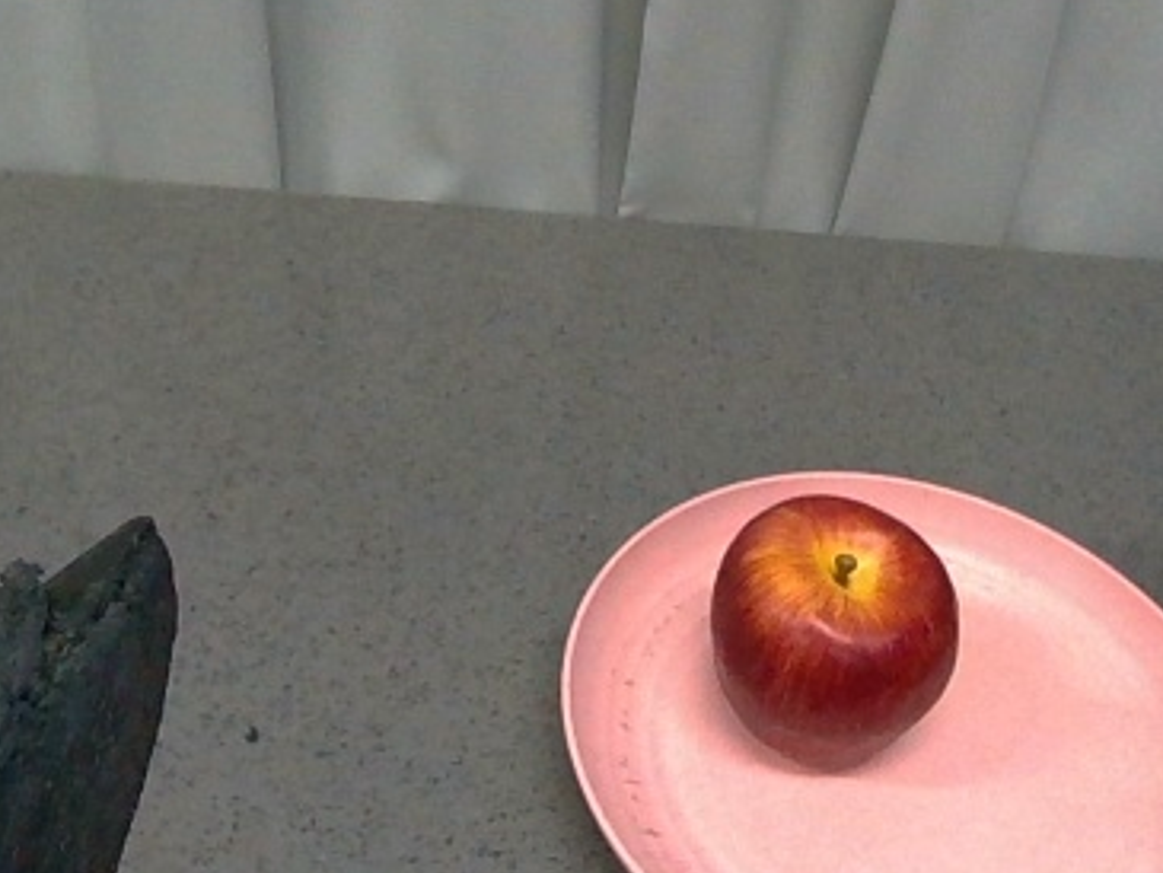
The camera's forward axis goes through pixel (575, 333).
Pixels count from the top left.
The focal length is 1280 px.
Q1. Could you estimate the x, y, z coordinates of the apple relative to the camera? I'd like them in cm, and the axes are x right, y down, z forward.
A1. (7.8, 8.9, 38.5)

